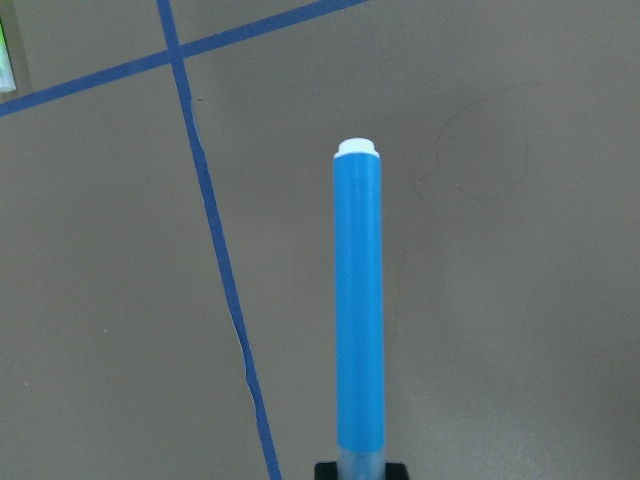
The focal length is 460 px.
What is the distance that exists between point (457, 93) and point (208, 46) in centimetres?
18.7

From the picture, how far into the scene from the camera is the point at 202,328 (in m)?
0.371

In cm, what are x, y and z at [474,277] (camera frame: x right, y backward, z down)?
(11.2, -33.5, 2.8)

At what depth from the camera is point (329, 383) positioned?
0.359 m

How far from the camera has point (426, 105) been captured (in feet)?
1.076

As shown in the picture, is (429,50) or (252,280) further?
(252,280)

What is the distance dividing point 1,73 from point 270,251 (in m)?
0.259

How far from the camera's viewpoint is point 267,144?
34.8 cm

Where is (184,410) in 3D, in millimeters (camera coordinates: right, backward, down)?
(-112, -381, 142)

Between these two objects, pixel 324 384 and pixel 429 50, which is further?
pixel 324 384

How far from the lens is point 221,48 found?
346mm

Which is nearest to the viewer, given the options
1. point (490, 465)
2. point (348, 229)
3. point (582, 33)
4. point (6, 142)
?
point (348, 229)

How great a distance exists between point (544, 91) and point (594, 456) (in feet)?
0.868

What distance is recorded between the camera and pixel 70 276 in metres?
0.385

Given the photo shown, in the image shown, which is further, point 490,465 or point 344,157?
point 490,465

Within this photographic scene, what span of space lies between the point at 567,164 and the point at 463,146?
0.071 m

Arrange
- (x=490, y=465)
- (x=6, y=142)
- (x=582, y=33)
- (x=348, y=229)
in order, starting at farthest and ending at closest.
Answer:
(x=6, y=142) → (x=490, y=465) → (x=582, y=33) → (x=348, y=229)

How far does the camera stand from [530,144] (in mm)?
320

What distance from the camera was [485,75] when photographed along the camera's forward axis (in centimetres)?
32.0

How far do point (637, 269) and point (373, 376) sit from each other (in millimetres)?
274

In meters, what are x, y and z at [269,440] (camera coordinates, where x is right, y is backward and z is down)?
(-0.041, -0.372, 0.163)

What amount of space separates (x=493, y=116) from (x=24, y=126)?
36.8 centimetres

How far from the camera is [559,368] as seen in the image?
0.332 meters
